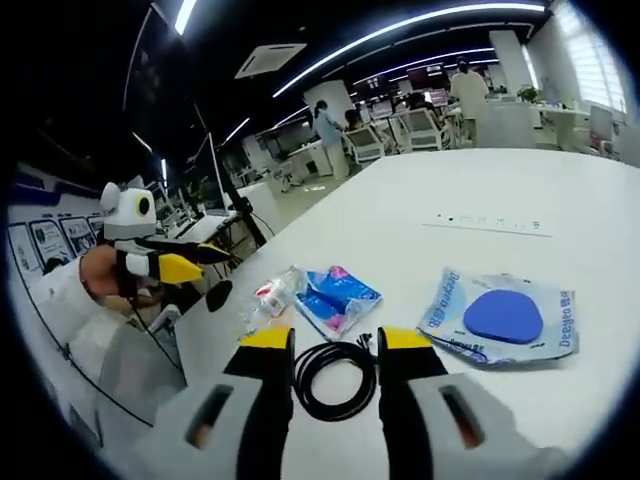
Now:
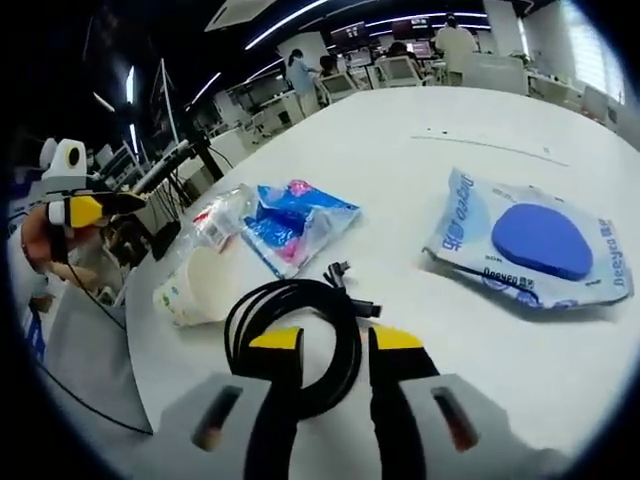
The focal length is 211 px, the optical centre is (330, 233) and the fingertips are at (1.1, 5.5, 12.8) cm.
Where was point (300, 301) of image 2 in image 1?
[340, 355]
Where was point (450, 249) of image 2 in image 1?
[433, 327]
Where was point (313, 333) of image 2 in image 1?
[347, 374]
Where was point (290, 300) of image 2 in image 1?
[332, 355]
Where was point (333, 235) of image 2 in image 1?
[361, 313]
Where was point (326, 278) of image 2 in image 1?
[358, 342]
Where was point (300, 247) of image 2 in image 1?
[342, 322]
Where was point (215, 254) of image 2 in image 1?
[275, 318]
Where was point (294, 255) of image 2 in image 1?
[338, 327]
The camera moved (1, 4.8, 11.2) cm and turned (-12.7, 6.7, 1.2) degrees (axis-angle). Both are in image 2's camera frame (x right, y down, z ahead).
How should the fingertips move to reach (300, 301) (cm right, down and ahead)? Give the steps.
Same point in image 1: (340, 355)
Lens distortion: too large to triangulate
Depth by eye: about 15.6 cm
Right of the camera: about -2.3 cm
Down from the camera: about 5.2 cm
Offset = (right, down, depth) - fingertips = (-2.3, 5.2, 15.6) - (1.1, 5.5, 12.8) = (-3.4, -0.3, 2.8) cm
Would the fingertips close on that exact spot? no
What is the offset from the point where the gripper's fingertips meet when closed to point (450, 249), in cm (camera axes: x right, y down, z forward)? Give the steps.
Same point in image 1: (433, 327)
Lens distortion: too large to triangulate
Depth by eye: about 13.7 cm
Right of the camera: about 8.8 cm
Down from the camera: about 1.2 cm
Offset = (right, down, depth) - fingertips = (8.8, 1.2, 13.7) - (1.1, 5.5, 12.8) = (7.7, -4.3, 0.9) cm
Would the fingertips close on that exact spot? no
